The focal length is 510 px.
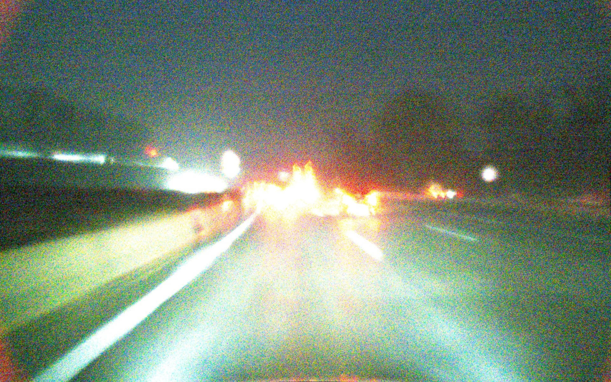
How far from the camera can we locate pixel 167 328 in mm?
5782

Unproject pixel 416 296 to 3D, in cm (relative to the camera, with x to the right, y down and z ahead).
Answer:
(153, 150, 744)

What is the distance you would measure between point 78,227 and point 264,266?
3.52 m

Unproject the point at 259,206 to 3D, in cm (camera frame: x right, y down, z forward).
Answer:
(-341, 117, 3411)

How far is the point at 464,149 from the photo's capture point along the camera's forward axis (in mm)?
35951

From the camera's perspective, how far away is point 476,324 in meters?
5.99

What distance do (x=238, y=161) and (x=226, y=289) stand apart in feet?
95.3

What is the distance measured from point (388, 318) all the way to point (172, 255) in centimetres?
780

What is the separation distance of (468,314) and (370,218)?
747 inches

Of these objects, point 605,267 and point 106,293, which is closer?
point 106,293

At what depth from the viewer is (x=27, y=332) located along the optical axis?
5838mm

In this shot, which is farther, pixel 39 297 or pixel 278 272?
pixel 278 272

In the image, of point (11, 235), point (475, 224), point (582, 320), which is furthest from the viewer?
point (475, 224)

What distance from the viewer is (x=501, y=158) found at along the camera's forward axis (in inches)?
1391

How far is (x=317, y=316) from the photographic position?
638 cm

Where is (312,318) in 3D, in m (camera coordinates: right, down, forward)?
(0.02, 1.51, 6.20)

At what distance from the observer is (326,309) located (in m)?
6.61

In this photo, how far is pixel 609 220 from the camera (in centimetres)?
2107

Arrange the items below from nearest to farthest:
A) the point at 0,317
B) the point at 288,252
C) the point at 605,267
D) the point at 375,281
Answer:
1. the point at 0,317
2. the point at 375,281
3. the point at 605,267
4. the point at 288,252

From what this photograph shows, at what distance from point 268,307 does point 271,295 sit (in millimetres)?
714

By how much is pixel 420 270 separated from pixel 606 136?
66.8 feet

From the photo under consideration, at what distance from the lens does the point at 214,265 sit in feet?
34.4

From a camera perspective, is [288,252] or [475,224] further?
[475,224]
